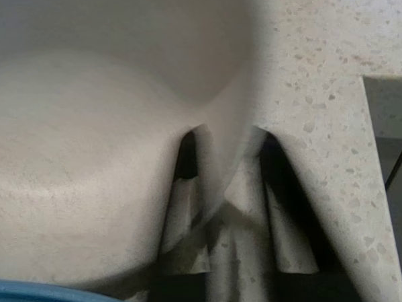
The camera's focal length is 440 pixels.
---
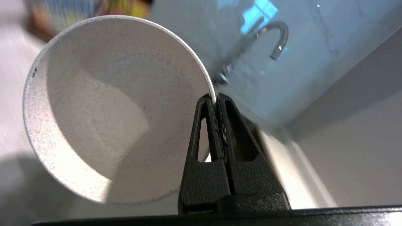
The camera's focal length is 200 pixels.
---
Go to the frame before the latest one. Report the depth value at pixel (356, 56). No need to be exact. ~20 centimeters
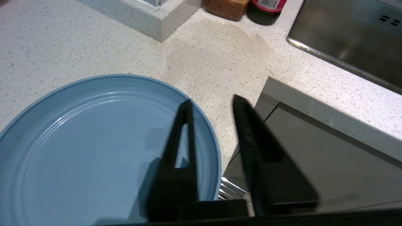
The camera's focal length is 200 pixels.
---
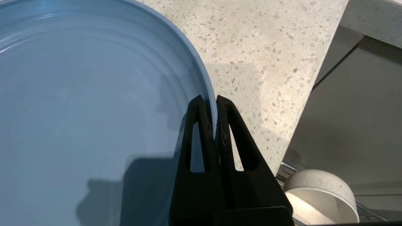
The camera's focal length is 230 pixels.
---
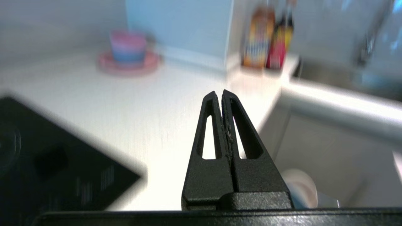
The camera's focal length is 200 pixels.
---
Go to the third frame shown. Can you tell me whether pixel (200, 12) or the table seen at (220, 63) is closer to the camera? The table seen at (220, 63)
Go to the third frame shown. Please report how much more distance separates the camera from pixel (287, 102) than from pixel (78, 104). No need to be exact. ~11 centimeters
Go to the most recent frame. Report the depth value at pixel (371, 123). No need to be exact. ~54 centimeters
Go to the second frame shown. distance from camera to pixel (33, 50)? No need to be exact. ~36 centimeters
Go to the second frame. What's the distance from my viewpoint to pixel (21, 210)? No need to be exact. ~20 centimeters
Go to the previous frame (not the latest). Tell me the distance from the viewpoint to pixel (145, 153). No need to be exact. ~15 centimeters
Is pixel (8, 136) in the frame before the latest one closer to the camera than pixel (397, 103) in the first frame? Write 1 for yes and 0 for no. 1
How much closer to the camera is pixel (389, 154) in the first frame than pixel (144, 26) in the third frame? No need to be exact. 6 centimeters
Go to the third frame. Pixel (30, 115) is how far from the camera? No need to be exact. ~20 centimeters
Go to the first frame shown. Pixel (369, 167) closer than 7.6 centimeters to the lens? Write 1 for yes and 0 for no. 0
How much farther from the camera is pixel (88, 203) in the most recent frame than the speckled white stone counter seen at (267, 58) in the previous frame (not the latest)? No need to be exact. 8 centimeters
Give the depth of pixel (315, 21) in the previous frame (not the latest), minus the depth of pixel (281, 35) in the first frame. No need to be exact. -3 centimeters
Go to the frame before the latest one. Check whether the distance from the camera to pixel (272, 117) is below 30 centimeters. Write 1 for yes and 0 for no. 1
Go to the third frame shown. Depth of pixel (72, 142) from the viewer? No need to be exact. ~21 centimeters
